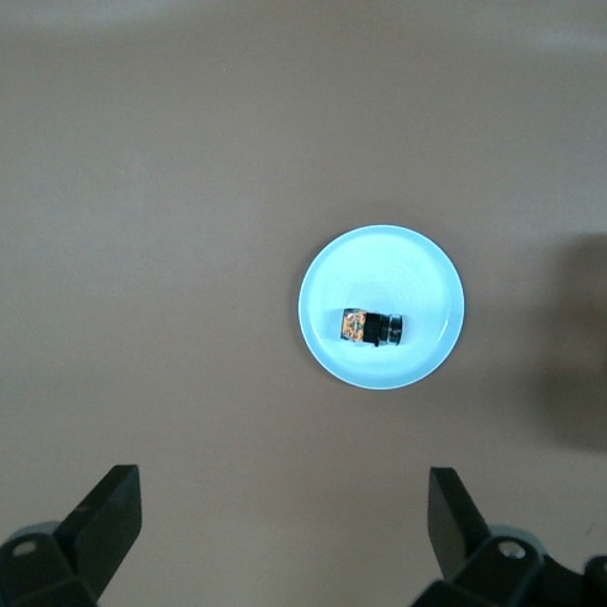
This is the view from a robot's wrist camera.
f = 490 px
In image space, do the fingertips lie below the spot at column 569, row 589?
No
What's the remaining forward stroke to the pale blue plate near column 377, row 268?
407 mm
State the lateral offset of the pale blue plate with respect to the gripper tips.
Right by 81 mm
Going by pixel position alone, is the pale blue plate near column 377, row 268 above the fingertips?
Yes
